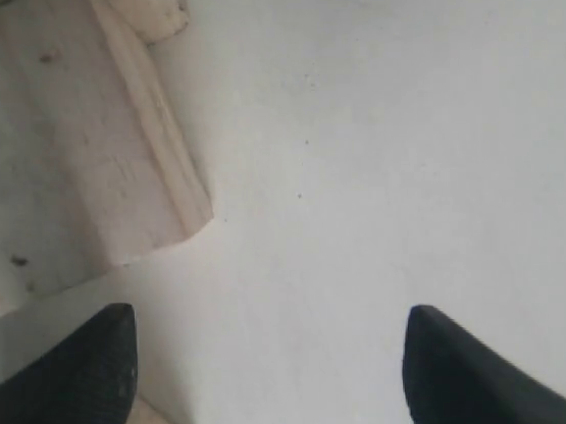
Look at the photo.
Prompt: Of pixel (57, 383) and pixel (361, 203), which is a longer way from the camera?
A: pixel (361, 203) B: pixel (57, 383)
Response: A

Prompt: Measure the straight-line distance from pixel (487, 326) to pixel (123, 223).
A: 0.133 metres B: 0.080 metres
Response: A

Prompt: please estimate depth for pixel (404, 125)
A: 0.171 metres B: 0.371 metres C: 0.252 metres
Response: A

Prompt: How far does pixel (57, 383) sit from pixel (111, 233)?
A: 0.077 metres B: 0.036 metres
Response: B

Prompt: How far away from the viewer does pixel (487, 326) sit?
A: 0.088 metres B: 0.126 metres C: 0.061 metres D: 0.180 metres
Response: D

